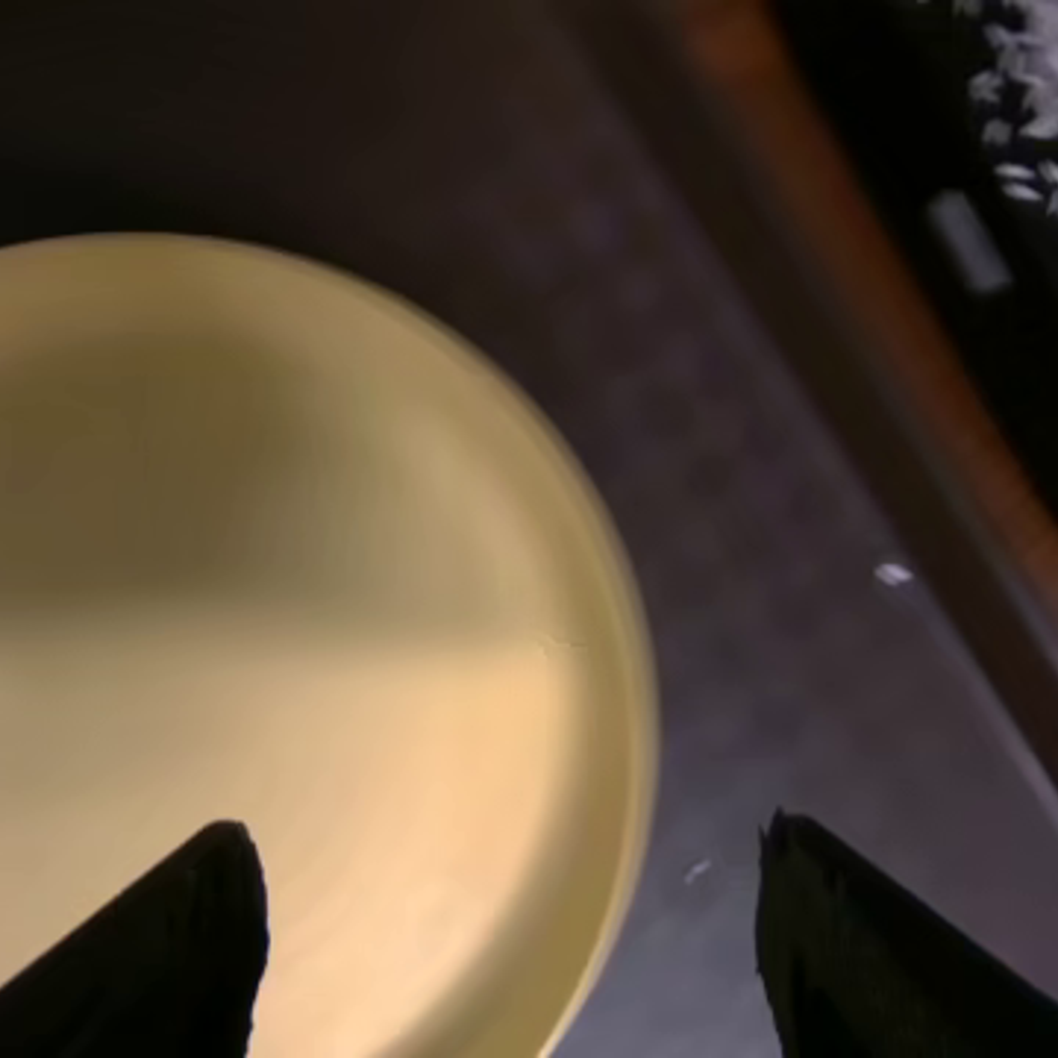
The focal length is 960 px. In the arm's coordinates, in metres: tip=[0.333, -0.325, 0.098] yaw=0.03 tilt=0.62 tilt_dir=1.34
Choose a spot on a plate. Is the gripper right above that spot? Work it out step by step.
Plate: at (113, 559)
Where the gripper would land: (406, 762)
Error right in the image ≈ -0.059 m
Error up in the image ≈ 0.040 m
Image right, in the arm's axes = (cos(yaw), sin(yaw)) = (cos(0.03), sin(0.03)) = (1.000, 0.030)
Image up, in the arm's axes = (-sin(yaw), cos(yaw)) = (-0.030, 1.000)
Move = error right × image right + error up × image up = -0.059 × (1.000, 0.030) + 0.040 × (-0.030, 1.000) = (-0.060, 0.038) m
Target = tip + move = (0.333, -0.325) + (-0.060, 0.038) = (0.273, -0.287) m
Length of the move = √((-0.060)² + 0.038²) = 0.071 m
Lined up (within 0.02 m)? 0.071 ≥ 0.02, so no
